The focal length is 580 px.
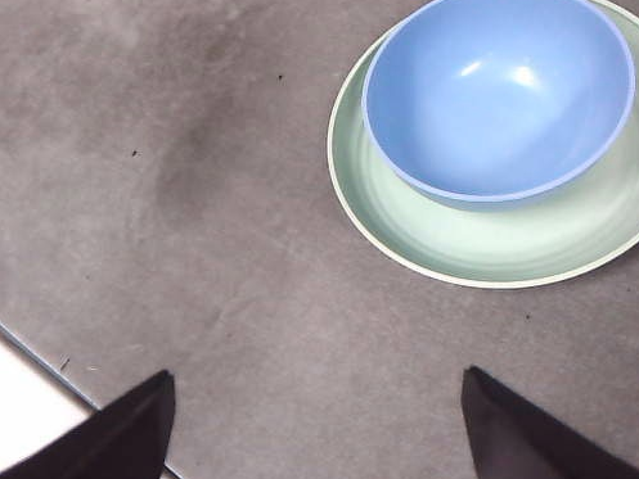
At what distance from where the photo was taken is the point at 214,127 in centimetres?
42.0

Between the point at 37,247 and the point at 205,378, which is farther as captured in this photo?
the point at 37,247

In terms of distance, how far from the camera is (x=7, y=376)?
0.386m

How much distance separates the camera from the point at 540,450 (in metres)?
0.087

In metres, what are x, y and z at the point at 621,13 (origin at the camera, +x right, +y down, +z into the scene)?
(0.178, -0.134, 0.347)

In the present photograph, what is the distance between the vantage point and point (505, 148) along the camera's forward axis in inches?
13.99

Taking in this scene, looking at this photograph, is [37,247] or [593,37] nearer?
[593,37]

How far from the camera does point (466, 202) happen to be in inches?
11.88

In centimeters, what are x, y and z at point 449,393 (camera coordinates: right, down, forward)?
(6.9, 8.2, 30.8)

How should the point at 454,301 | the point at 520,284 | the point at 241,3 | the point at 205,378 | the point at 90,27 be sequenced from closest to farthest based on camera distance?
the point at 520,284
the point at 454,301
the point at 205,378
the point at 241,3
the point at 90,27

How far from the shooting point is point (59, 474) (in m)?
0.081

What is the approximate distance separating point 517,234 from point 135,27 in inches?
13.79

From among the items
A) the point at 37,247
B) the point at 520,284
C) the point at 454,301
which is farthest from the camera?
the point at 37,247

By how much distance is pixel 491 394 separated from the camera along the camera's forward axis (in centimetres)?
10.6

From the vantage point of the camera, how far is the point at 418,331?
12.80 inches

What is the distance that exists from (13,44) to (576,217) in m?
0.483

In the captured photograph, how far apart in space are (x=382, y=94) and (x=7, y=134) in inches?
12.51

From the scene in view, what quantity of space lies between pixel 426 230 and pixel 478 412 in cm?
24.4

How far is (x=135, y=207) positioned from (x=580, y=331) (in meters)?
0.296

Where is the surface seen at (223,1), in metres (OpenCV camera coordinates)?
(-0.077, -0.190, 0.467)

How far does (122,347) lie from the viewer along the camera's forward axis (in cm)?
37.1

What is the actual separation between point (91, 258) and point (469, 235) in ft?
0.839

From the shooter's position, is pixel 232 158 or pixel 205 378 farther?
pixel 232 158
